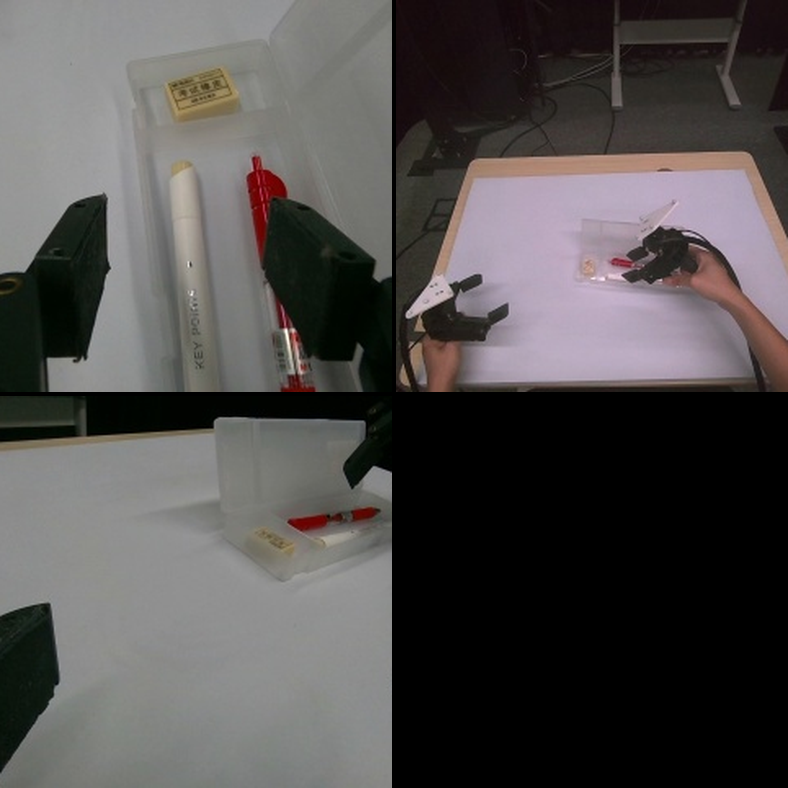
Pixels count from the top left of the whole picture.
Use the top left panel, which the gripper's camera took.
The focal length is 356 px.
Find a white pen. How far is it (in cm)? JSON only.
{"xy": [190, 270], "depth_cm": 14.0}
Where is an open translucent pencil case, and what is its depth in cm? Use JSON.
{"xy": [231, 164], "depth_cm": 17.1}
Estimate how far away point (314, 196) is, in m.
0.160
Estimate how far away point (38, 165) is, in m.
0.183
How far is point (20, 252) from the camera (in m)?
0.165
